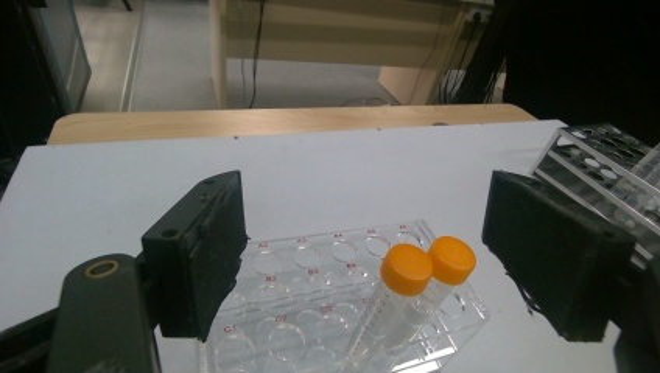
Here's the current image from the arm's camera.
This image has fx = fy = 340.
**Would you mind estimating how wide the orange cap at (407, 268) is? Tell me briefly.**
The orange cap at (407, 268) is approximately 2.0 centimetres in width.

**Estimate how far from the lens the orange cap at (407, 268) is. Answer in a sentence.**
The picture puts the orange cap at (407, 268) at a depth of 14.3 centimetres.

